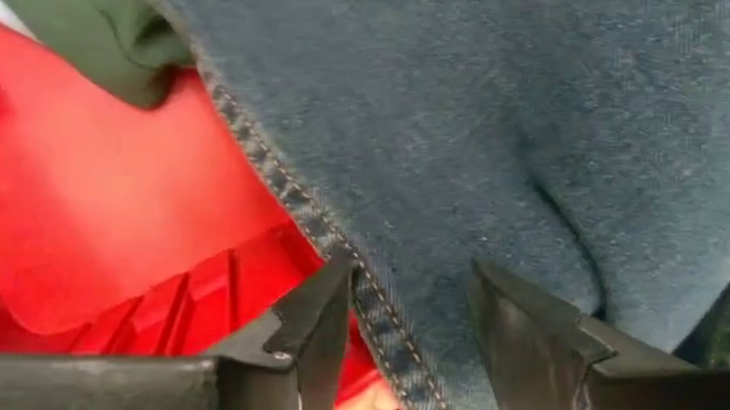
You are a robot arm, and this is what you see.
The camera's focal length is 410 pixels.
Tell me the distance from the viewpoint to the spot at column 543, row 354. around 67 mm
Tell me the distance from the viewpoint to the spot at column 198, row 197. around 264 mm
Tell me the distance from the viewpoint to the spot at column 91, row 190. around 250 mm
